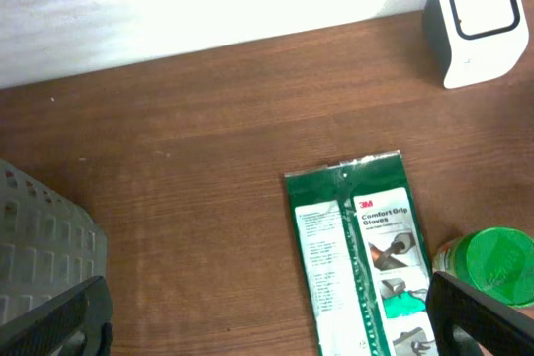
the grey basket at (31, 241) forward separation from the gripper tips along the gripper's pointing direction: 14 centimetres
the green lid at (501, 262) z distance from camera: 27 centimetres
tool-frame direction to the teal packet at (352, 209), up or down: Down
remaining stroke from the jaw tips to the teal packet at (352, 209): 25 centimetres
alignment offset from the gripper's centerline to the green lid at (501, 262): Right 20 centimetres, down 11 centimetres
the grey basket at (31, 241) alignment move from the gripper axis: Left 19 centimetres, down 9 centimetres
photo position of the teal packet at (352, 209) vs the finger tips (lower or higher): Higher
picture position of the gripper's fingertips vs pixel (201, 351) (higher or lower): Higher
